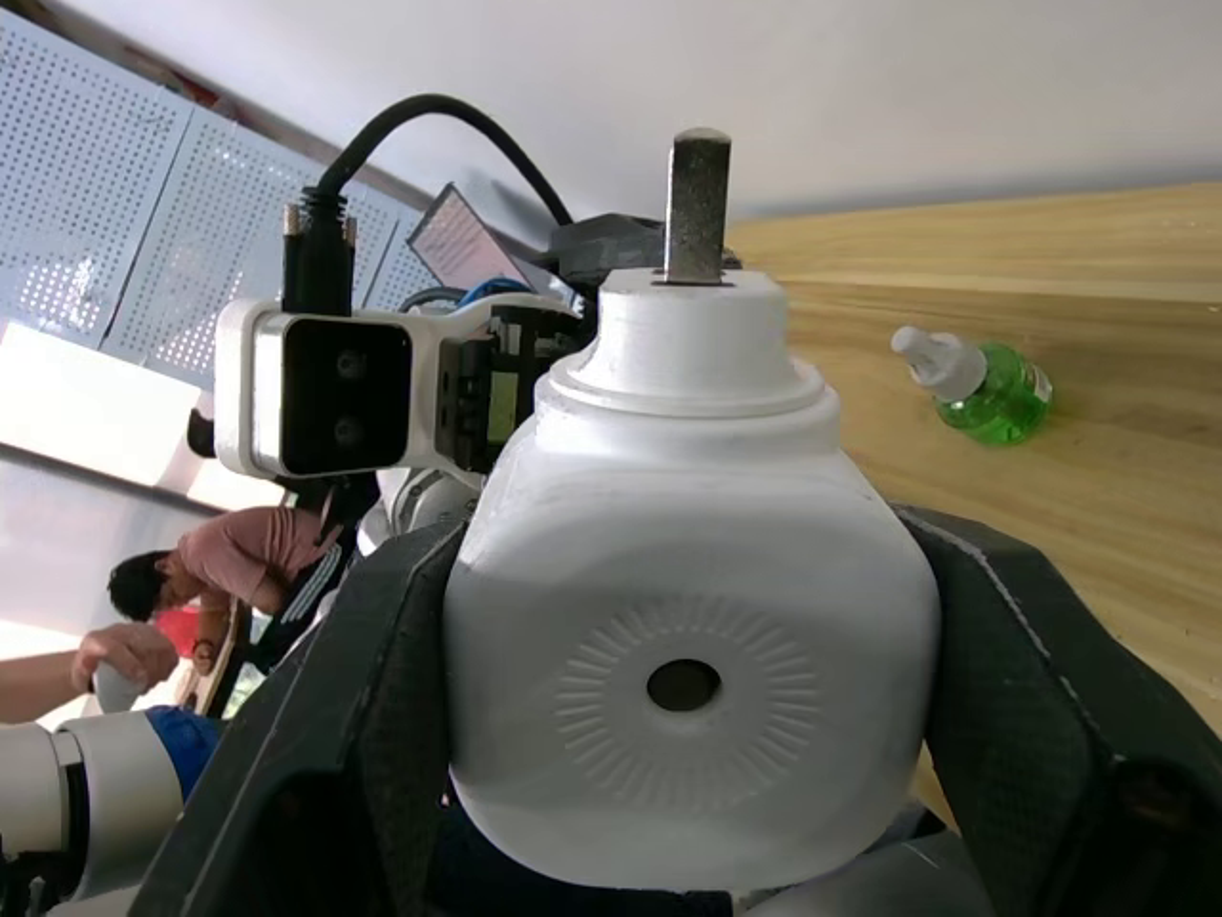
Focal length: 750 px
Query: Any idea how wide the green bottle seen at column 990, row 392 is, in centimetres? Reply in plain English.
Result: A grasp on the green bottle seen at column 990, row 392 requires a jaw opening of about 4 cm.
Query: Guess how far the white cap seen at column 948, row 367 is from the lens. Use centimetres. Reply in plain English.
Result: The range from the camera to the white cap seen at column 948, row 367 is 33 cm.
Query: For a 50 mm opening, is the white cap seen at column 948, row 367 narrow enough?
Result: yes
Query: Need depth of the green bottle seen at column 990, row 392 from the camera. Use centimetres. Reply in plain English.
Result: The range from the camera to the green bottle seen at column 990, row 392 is 34 cm.
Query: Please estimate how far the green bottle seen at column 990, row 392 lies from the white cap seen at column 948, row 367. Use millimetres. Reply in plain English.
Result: Between the green bottle seen at column 990, row 392 and the white cap seen at column 948, row 367, the distance is 26 mm.
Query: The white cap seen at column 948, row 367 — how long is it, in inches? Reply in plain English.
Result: Along its longest axis, the white cap seen at column 948, row 367 measures 2 in.
